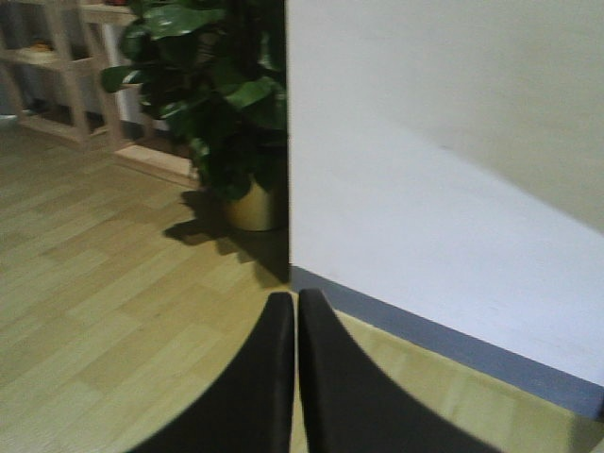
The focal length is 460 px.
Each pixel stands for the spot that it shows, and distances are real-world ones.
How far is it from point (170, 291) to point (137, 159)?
108.6 cm

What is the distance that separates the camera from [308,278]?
154.1 cm

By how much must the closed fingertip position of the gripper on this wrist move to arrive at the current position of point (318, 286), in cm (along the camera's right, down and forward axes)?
(8.3, 23.3, 140.4)

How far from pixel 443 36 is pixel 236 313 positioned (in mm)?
1003

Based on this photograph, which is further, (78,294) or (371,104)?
(78,294)

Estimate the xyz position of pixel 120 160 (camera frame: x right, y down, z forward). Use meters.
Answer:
(-0.932, -0.241, 2.534)

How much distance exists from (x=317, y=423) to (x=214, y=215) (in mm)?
2008

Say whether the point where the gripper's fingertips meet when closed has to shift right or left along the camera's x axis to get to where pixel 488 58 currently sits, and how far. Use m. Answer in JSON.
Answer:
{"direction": "right", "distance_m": 0.394}

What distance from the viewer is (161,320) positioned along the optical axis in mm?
1480

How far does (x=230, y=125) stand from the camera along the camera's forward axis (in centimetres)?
153.3

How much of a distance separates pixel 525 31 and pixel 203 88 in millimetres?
1000

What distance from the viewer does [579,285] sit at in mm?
1049

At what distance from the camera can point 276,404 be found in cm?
7.2

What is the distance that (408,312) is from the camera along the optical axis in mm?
1354

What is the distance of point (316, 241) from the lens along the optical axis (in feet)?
4.673

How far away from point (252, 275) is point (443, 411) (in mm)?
769

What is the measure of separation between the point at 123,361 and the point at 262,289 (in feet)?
1.621

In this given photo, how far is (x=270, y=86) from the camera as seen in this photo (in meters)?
1.408

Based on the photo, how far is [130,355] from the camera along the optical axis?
135.2 cm

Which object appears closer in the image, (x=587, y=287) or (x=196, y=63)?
(x=587, y=287)

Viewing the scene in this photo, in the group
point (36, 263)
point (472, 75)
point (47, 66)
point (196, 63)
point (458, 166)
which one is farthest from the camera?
point (47, 66)

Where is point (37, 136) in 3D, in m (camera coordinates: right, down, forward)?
(-1.563, -0.423, 2.880)

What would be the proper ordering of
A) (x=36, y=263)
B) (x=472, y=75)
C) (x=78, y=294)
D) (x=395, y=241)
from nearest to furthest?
(x=472, y=75), (x=395, y=241), (x=78, y=294), (x=36, y=263)

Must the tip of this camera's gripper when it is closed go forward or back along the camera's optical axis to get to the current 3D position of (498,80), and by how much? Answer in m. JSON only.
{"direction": "forward", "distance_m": 0.841}

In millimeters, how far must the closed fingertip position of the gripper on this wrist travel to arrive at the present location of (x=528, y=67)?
973

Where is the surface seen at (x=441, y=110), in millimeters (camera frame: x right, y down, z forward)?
(329, -211, 1048)

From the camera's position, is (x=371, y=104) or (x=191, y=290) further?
(x=191, y=290)
